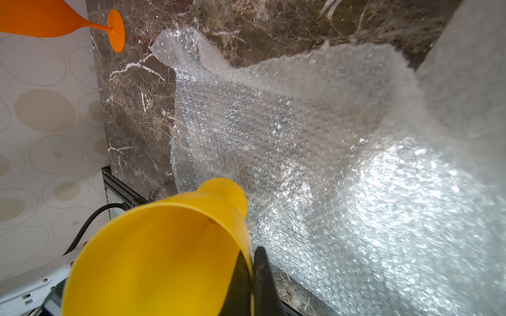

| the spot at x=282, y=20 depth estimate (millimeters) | 199 |
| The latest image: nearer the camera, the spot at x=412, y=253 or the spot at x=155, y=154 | spot at x=412, y=253 |
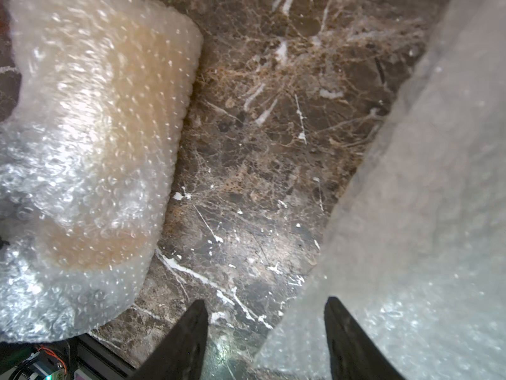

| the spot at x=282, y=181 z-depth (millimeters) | 166 |
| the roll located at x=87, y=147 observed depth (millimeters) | 143 |
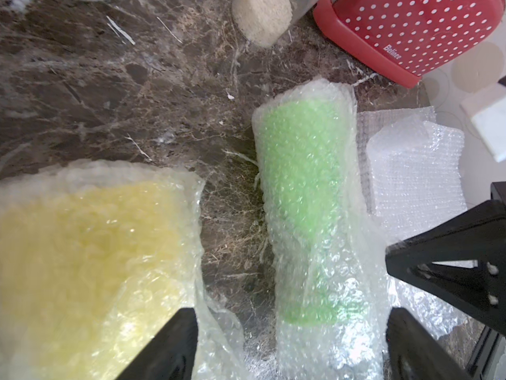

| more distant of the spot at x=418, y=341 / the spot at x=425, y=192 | spot at x=425, y=192 |
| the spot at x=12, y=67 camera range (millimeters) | 196 |
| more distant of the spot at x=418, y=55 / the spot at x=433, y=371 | spot at x=418, y=55 |
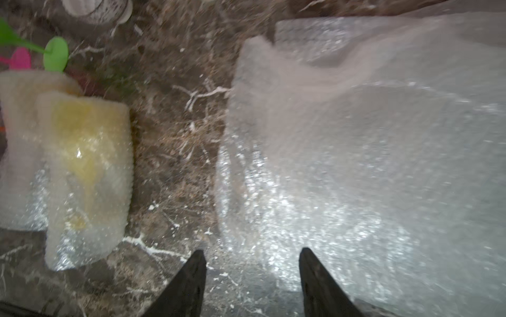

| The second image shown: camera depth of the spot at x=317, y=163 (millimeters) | 154 |
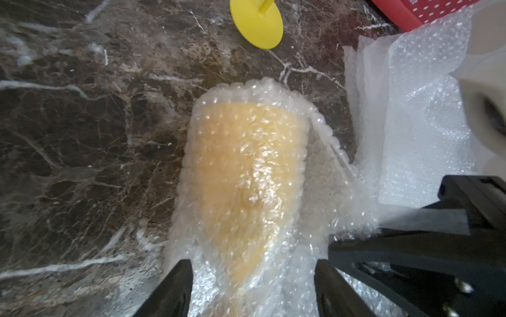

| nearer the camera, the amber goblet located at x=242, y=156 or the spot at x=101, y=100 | amber goblet located at x=242, y=156 |
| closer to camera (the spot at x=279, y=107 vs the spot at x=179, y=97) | spot at x=279, y=107 |
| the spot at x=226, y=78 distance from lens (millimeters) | 208 |
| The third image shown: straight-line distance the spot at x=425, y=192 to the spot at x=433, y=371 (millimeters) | 501 |
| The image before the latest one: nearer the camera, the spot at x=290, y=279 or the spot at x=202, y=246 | spot at x=290, y=279 |
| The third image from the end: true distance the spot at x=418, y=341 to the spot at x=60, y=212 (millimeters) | 135 |
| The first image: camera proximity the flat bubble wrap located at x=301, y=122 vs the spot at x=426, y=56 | spot at x=426, y=56 |
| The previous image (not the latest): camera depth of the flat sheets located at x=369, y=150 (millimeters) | 215 |
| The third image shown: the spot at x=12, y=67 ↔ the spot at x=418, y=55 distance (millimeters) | 491 |
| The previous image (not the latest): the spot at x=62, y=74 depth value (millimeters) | 294 |
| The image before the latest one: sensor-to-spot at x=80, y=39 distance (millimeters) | 355 |
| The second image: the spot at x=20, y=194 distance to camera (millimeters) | 143 |
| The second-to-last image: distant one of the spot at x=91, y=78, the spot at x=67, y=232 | spot at x=91, y=78 |
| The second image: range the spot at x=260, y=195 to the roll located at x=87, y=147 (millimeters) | 120 |
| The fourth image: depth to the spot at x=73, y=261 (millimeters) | 236 |
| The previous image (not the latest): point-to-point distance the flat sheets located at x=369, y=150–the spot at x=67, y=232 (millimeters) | 406 |
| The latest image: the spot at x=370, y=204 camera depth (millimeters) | 128 |
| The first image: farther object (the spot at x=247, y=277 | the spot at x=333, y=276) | spot at x=333, y=276 |
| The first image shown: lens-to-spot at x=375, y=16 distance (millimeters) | 157 |
